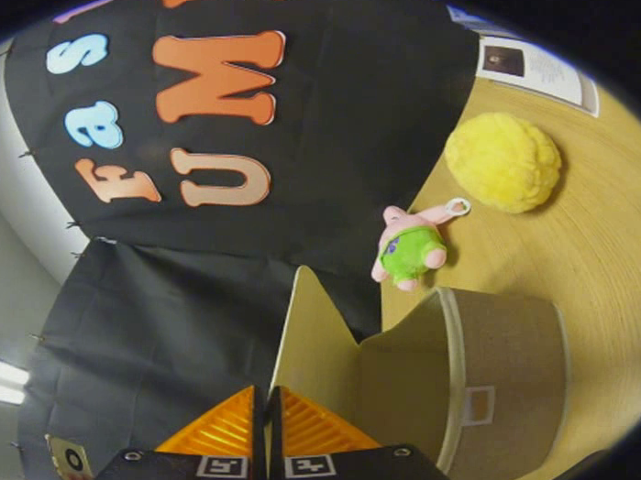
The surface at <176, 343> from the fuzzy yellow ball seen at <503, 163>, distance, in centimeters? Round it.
107 cm

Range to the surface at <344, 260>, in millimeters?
1109 mm

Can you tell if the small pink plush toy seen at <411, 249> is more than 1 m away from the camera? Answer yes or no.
no

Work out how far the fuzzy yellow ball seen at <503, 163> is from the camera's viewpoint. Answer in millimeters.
272 mm

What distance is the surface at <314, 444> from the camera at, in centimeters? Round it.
8 cm

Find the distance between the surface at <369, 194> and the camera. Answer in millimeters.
869 mm

